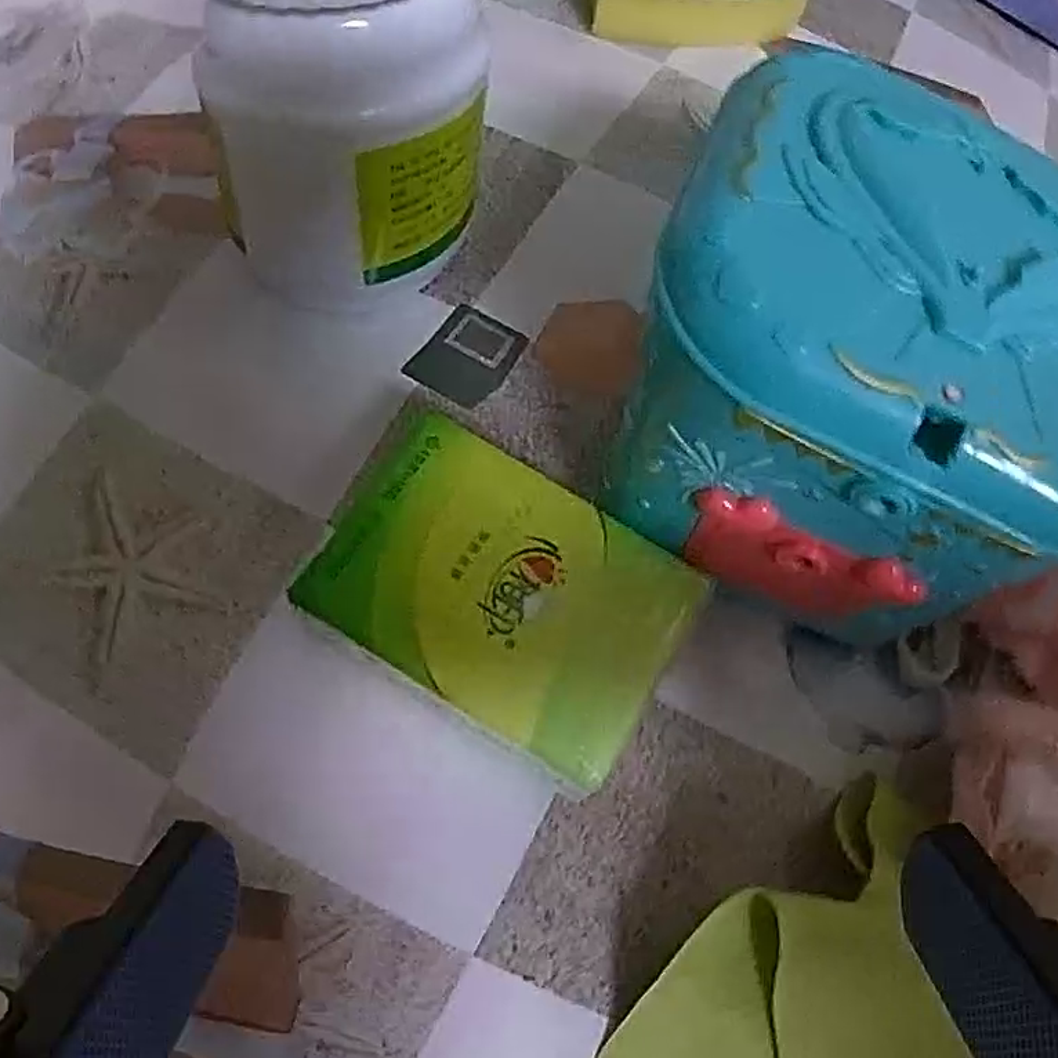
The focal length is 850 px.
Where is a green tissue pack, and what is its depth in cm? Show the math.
Position in the image: (464, 565)
Edge pixels: (349, 495), (650, 689)
Size in the image = √((650 − 349)² + (689 − 495)²) = 358 px
True size ≈ 6.4 cm
Distance = focal length × true size ÷ size in the image = 850 × 6.4 ÷ 358 = 15.2 cm
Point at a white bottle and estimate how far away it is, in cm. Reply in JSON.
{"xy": [341, 61], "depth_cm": 11.8}
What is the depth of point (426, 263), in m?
0.175
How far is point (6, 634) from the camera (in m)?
0.151
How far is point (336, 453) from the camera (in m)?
0.175
